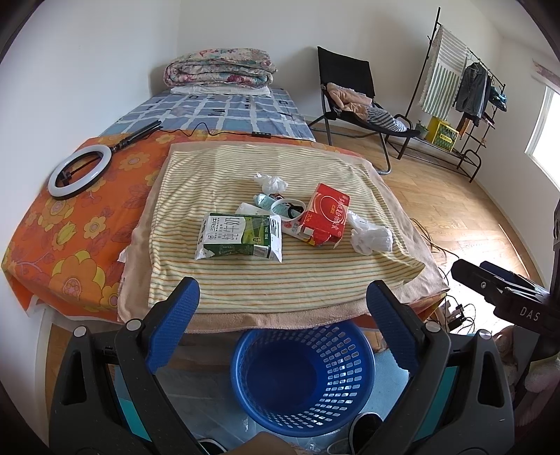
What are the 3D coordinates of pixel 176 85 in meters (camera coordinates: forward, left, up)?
(1.092, 0.679, 0.886)

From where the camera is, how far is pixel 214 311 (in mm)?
277

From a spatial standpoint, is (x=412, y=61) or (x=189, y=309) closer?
(x=189, y=309)

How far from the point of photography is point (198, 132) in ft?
2.22

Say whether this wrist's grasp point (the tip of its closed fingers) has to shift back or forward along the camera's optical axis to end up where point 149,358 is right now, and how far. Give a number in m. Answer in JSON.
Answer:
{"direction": "back", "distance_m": 0.074}

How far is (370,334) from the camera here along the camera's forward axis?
601 millimetres

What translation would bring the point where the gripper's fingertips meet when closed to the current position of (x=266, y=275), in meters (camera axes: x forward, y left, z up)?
(0.211, 0.022, -0.054)

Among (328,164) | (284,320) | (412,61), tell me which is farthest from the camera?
(412,61)

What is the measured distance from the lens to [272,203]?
17.61 inches

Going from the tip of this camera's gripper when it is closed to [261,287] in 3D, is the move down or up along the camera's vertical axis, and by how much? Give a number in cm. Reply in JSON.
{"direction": "down", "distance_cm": 7.0}

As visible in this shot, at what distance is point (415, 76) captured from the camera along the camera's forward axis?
154.7 centimetres

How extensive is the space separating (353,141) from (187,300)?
6.371 ft

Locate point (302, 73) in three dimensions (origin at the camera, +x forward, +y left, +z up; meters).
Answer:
(1.600, -0.200, 1.314)

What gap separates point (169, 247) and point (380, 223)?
46.3cm

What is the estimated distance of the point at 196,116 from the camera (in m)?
0.86

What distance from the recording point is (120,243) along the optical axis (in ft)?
1.08

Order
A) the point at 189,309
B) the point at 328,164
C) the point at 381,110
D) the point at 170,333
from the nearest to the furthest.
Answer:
the point at 170,333 < the point at 189,309 < the point at 328,164 < the point at 381,110

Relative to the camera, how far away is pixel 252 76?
118.5 centimetres

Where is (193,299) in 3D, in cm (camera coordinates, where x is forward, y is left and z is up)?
(10.5, 4.7, -4.3)

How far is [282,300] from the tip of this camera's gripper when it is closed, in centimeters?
20.5

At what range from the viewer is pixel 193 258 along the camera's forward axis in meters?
0.33

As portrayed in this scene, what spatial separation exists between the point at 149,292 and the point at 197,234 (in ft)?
0.45

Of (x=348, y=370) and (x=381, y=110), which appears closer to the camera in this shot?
(x=348, y=370)

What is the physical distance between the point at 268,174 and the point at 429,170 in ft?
6.52

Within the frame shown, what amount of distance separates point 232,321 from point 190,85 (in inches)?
56.08

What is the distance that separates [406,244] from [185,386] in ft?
2.20
